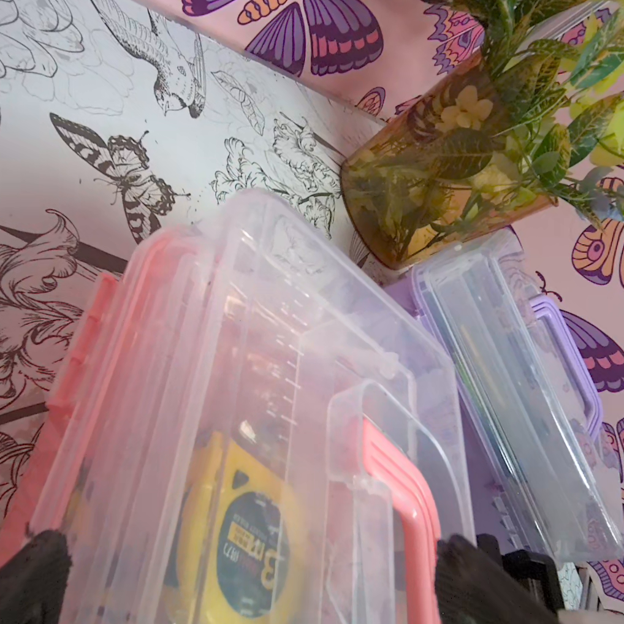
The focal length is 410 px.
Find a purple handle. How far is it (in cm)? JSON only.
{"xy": [546, 309], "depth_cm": 37.6}
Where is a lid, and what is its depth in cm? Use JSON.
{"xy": [526, 385], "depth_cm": 32.9}
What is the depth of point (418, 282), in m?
0.351
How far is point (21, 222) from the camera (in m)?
0.205
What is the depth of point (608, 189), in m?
0.357
